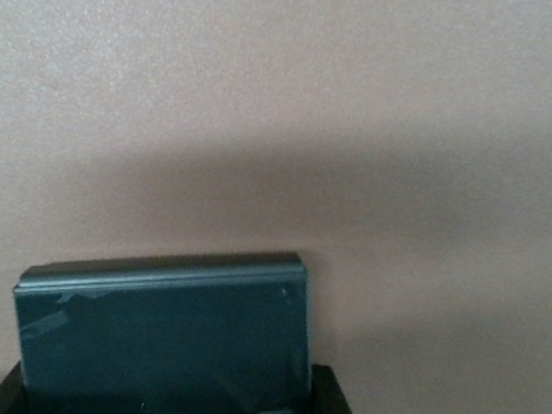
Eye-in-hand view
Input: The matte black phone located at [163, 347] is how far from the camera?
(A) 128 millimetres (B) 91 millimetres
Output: (A)
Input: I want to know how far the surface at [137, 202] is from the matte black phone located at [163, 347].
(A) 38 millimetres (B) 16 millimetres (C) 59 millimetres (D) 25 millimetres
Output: (A)
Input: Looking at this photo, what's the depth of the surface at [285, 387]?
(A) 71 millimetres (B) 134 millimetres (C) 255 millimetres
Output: (B)
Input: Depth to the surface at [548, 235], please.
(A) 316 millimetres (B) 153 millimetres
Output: (B)
